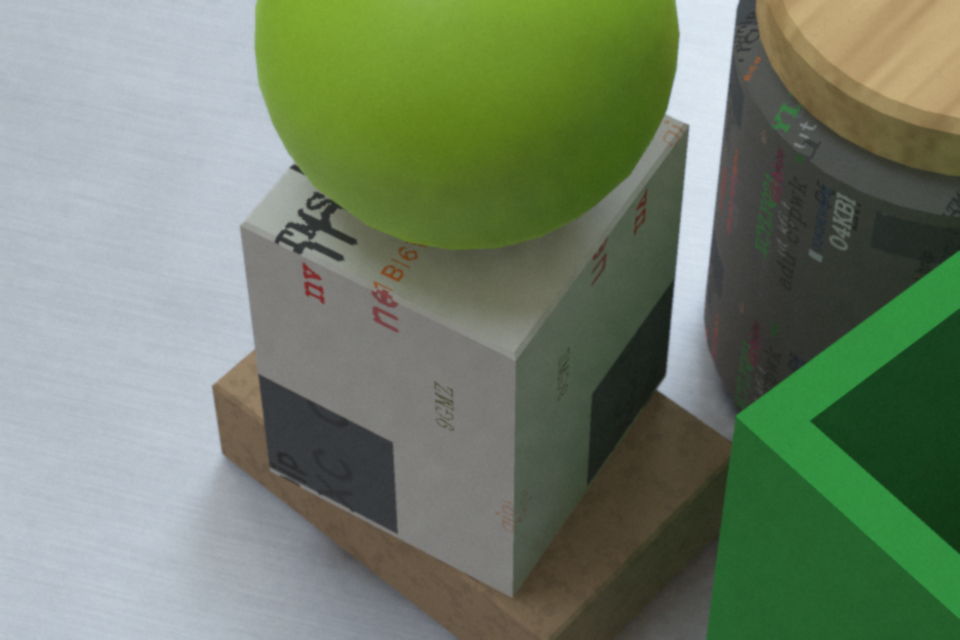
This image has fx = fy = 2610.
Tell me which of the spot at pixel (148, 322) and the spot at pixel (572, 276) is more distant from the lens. The spot at pixel (148, 322)
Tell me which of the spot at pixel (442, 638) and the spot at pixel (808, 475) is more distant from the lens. The spot at pixel (442, 638)
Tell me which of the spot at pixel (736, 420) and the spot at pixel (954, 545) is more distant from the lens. The spot at pixel (954, 545)
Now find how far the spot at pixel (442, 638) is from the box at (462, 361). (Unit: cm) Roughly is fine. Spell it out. Ten centimetres
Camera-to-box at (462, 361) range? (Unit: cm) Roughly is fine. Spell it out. Forty-four centimetres
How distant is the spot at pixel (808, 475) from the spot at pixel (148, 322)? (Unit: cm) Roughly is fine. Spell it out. Twenty-one centimetres
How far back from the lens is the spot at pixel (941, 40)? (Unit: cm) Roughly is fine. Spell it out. Forty-six centimetres
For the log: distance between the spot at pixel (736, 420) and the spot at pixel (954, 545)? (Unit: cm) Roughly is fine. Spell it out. Eleven centimetres
